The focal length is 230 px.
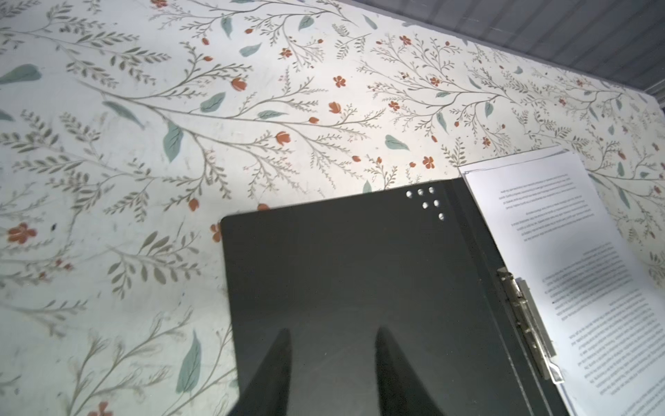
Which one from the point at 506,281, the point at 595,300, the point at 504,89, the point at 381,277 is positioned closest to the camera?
the point at 381,277

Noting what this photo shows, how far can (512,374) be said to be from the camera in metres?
0.216

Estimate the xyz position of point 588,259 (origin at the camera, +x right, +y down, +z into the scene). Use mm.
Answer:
(320, 60, 291)

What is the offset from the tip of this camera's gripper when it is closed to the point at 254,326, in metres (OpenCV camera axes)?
(-0.059, 0.034, 0.084)

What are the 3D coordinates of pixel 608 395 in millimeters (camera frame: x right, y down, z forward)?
(275, 174, 232)

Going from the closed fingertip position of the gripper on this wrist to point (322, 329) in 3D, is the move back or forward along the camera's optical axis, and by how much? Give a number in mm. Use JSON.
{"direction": "forward", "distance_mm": 95}

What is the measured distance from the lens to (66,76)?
0.675 feet

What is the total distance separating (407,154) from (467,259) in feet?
0.412

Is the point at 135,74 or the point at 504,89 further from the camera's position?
the point at 504,89

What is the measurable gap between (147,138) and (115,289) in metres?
0.119

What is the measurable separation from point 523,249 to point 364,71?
0.276 metres

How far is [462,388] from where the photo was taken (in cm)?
20.1

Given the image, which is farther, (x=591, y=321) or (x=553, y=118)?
(x=553, y=118)

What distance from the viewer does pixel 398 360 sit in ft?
0.244

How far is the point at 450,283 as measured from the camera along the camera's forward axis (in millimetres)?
232

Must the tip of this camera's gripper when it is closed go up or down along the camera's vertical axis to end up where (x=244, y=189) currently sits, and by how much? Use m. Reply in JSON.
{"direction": "up", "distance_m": 0.067}

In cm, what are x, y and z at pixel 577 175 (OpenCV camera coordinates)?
(36.0, -4.5, 34.2)

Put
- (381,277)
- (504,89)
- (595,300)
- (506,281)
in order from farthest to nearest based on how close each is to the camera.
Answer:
(504,89) → (595,300) → (506,281) → (381,277)

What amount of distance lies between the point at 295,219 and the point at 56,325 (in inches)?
6.72

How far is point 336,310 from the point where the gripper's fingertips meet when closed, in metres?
0.107

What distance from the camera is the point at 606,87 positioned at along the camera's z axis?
465 millimetres

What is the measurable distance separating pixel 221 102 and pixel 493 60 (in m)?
0.432

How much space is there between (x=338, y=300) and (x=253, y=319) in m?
0.070

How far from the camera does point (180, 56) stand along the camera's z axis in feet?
0.794

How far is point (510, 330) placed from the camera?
231mm

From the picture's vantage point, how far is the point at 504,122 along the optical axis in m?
0.342
